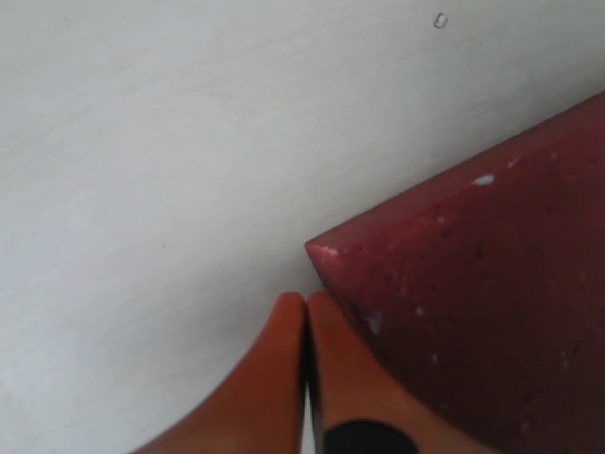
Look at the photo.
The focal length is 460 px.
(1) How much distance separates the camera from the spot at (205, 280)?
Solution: 0.15 m
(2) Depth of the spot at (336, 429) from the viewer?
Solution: 0.06 m
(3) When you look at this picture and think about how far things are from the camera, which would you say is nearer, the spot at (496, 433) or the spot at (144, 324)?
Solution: the spot at (496, 433)
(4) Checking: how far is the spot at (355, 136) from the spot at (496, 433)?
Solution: 0.09 m
